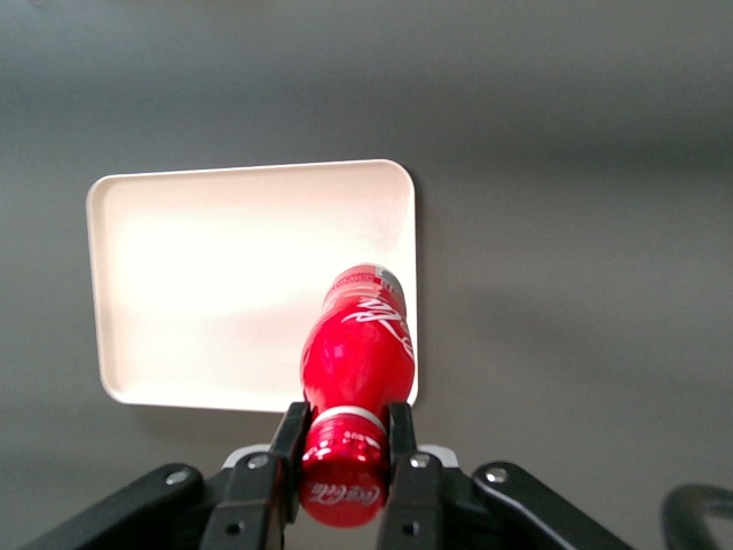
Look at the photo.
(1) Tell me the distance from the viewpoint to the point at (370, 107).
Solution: 440 mm
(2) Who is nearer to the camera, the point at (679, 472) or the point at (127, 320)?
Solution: the point at (679, 472)
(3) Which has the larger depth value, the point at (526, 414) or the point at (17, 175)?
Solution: the point at (17, 175)
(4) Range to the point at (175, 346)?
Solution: 498 mm
